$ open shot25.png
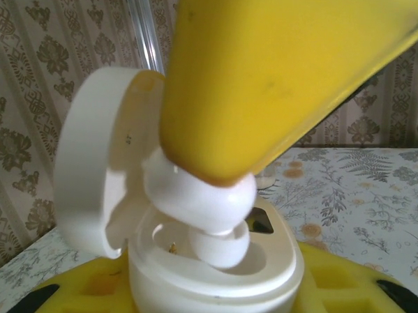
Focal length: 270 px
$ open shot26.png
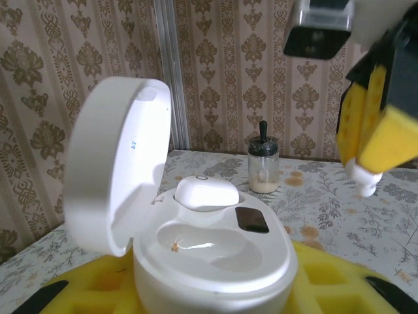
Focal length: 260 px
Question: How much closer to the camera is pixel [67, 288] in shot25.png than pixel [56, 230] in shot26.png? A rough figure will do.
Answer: 415 millimeters.

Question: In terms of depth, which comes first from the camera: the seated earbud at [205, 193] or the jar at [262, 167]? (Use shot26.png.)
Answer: The seated earbud.

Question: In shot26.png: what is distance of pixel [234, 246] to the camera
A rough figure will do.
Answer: 60 millimeters.

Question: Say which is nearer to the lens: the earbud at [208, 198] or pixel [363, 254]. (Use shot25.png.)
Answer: The earbud at [208, 198].

